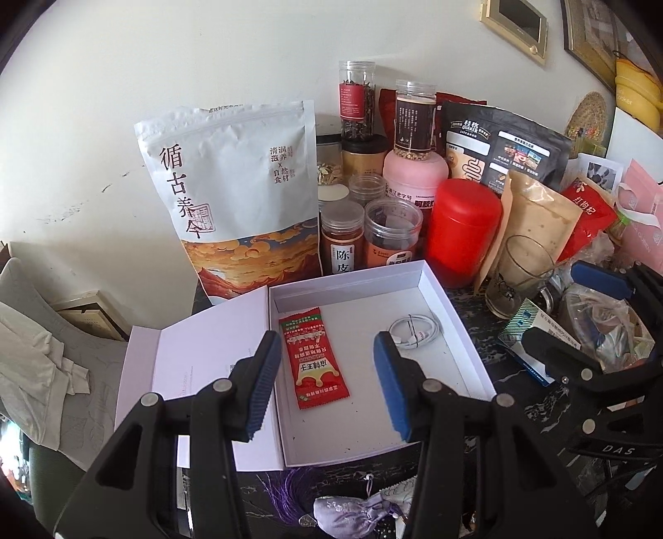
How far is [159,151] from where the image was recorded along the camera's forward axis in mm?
208

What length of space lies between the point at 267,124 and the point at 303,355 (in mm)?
266

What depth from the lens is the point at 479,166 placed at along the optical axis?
1.080 ft

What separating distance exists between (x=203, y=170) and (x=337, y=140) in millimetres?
224

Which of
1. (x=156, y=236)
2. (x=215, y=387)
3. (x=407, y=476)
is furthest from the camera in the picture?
(x=156, y=236)

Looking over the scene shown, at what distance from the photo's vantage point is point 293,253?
319mm

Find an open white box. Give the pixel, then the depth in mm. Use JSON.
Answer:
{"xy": [365, 332], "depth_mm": 334}

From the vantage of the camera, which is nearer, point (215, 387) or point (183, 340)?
point (215, 387)

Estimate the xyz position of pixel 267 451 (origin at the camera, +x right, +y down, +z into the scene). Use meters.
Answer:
(-0.056, 0.169, 0.184)

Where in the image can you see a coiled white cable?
[417,332]

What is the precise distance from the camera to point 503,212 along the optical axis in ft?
0.940

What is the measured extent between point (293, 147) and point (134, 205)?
0.415m

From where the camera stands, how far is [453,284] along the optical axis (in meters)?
0.371

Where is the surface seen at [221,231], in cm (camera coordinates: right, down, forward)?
(-12.2, -4.0, 27.4)

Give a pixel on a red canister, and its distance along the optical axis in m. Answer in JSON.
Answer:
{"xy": [464, 228], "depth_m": 0.300}

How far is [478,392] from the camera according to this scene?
23.2 cm

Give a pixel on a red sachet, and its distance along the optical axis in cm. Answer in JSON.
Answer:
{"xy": [315, 357], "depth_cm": 30.2}

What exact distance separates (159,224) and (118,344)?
0.497 metres

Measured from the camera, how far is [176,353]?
30.7cm

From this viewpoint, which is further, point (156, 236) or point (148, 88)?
point (156, 236)

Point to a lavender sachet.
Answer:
(356, 510)

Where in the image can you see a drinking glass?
(518, 274)

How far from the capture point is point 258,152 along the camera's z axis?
0.235 meters
